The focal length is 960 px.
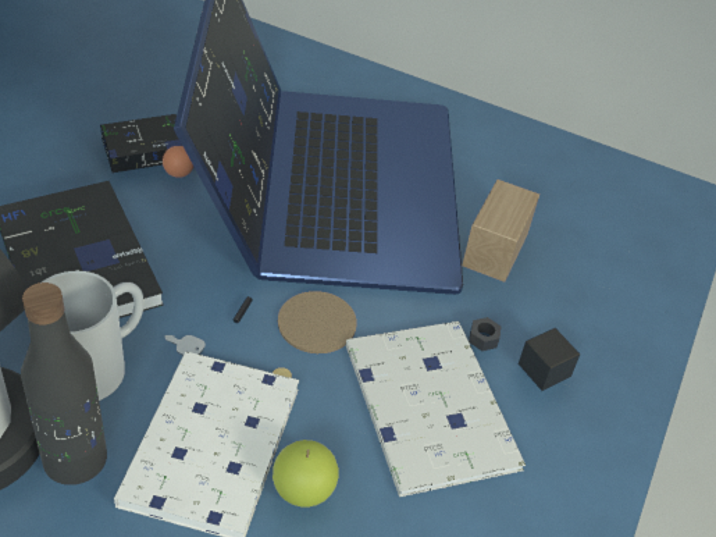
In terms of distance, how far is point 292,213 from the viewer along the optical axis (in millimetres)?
1179

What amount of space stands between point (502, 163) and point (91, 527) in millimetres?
719

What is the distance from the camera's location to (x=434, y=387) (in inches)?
40.11

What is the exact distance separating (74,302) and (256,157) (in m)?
0.31

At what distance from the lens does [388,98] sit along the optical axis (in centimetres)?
138.6

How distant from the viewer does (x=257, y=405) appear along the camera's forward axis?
38.31 inches

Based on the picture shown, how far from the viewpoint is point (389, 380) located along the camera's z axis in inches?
40.14

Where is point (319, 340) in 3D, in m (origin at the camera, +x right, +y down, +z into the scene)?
(-0.043, 0.078, 1.056)

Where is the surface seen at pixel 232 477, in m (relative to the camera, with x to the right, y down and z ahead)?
(-0.118, 0.197, 0.913)

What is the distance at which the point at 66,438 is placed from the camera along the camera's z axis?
0.86 metres

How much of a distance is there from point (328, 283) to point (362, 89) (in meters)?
0.40

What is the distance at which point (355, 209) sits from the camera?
1.20 meters

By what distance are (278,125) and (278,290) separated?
289 millimetres

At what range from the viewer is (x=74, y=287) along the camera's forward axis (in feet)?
3.16

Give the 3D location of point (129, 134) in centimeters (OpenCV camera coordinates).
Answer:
(-29.2, -17.2, 123.5)

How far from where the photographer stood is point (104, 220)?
1.13 metres

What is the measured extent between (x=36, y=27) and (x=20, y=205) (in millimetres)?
413
